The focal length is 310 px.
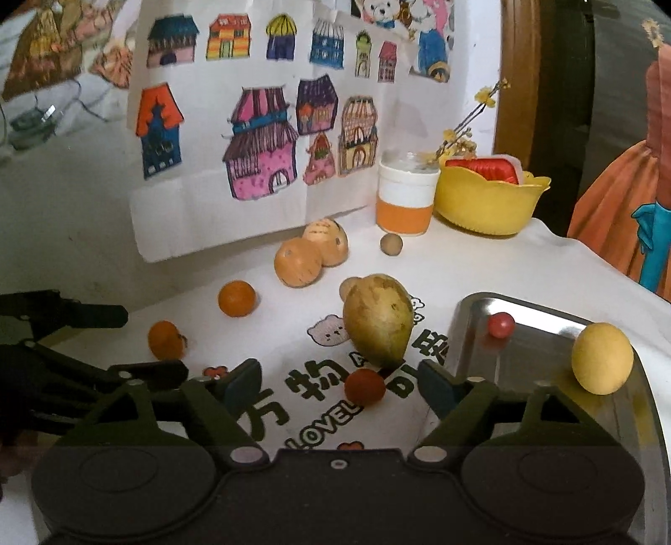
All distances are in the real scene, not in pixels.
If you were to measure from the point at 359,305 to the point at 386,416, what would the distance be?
0.255 ft

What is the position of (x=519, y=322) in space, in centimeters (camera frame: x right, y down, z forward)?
(17.4, 3.2, 26.6)

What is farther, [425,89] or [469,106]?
[469,106]

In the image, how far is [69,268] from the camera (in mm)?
197

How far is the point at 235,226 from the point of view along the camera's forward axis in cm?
29.0

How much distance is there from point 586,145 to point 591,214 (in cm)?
17.1

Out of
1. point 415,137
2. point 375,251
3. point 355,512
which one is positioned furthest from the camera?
point 415,137

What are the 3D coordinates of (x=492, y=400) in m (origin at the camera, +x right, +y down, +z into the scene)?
(0.044, 0.032, 0.078)

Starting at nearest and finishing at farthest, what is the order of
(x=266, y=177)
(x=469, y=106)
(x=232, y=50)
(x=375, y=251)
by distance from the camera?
(x=232, y=50)
(x=266, y=177)
(x=375, y=251)
(x=469, y=106)

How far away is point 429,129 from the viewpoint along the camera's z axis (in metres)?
0.464

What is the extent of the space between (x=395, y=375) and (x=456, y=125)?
514 millimetres

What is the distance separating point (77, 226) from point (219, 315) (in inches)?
6.04

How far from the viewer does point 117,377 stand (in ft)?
0.401

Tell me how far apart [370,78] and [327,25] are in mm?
99

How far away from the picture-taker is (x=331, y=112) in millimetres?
308

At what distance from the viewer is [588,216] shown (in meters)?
0.579

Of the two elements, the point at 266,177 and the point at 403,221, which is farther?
the point at 403,221

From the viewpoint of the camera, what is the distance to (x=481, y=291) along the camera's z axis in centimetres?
31.6

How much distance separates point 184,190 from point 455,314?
27.3 centimetres

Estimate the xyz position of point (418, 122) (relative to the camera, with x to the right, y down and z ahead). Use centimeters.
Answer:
(12.5, -26.4, 43.4)

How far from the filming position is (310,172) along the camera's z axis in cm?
32.2

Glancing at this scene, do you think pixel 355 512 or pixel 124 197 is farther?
pixel 124 197

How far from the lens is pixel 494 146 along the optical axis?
512 mm
